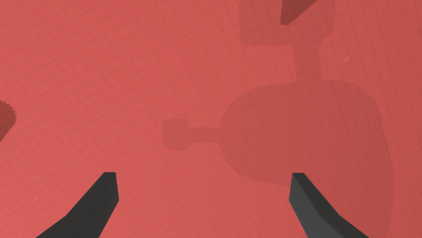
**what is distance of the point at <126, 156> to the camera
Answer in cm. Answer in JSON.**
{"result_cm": 19.3}

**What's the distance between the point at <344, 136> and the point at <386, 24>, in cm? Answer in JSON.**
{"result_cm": 8.2}

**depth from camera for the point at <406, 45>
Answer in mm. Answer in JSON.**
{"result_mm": 169}

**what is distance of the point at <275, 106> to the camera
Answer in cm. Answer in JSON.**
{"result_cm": 18.1}

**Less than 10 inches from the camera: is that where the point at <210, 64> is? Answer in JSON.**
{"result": true}

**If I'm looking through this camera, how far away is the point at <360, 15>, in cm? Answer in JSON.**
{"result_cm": 16.3}

